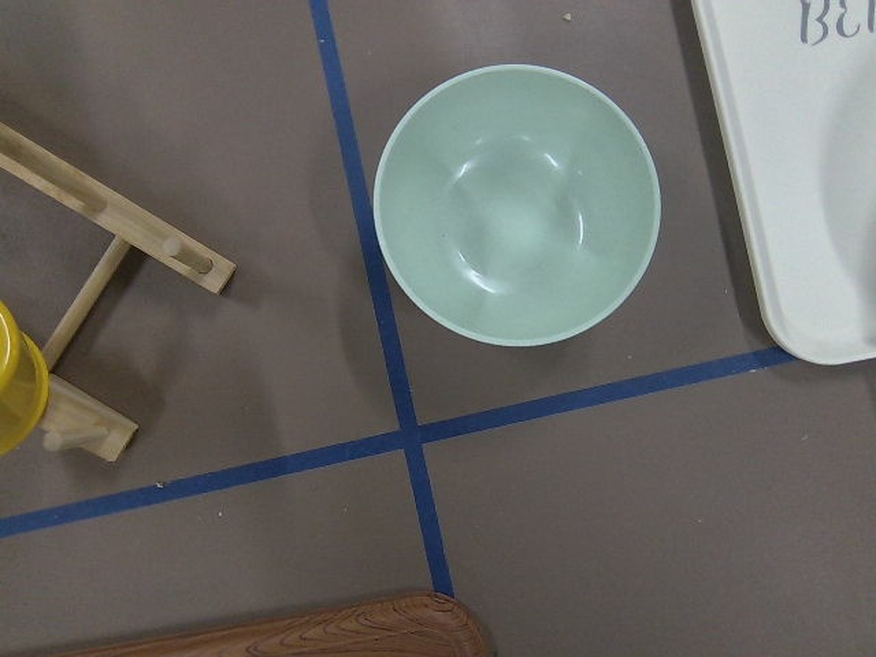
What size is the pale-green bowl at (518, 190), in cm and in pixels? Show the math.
Physical size ≈ 13.3 cm
Edge pixels: (374, 205), (659, 205)
Apparent size = 659 - 374 = 285 px
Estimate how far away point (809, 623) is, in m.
0.339
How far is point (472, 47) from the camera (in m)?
0.361
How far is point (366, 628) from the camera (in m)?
0.324
